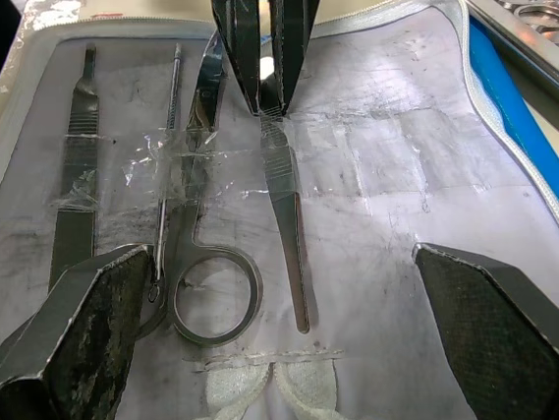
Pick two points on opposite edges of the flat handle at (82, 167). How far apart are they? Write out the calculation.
Real span ≈ 1.1 cm
Opposite edges: (62, 166), (97, 169)
Apparent span = √((97 - 62)² + (169 - 166)²) = 35 px
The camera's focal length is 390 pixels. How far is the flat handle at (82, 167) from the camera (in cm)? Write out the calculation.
Depth = focal length × real span / apparent span = 390 × 1.1 / 35 = 12.3 cm
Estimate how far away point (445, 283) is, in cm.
8.5
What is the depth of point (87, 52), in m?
0.152
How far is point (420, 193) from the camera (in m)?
0.118
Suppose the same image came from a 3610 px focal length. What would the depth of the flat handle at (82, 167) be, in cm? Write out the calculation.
Depth = focal length × real span / apparent span = 3610 × 1.1 / 35 = 113.5 cm
